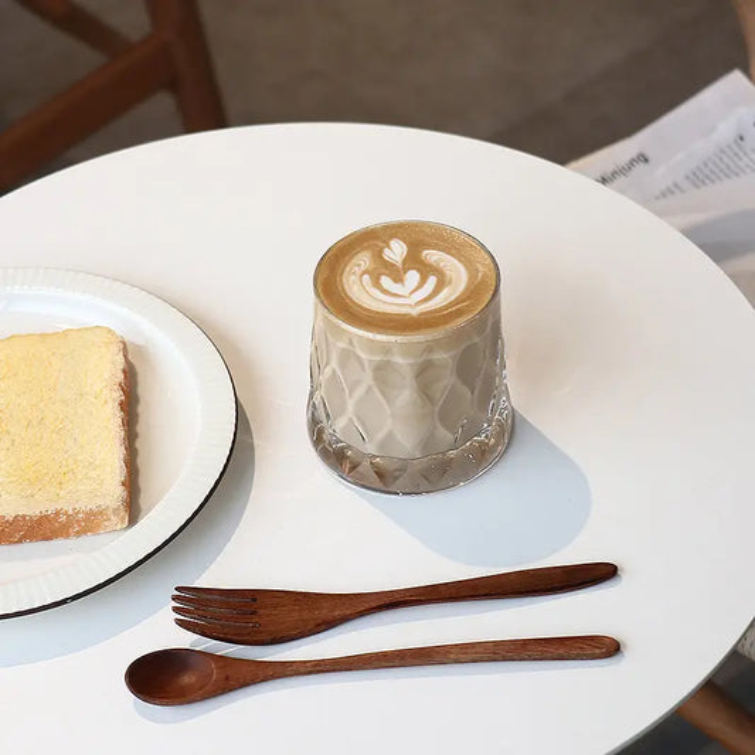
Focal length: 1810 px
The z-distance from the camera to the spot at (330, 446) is 32 in.
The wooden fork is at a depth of 30 in.
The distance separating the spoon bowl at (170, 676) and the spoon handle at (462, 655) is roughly 5 in.
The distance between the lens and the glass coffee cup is 30 in.
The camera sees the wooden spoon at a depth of 29 in.
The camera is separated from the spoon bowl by 29 in.
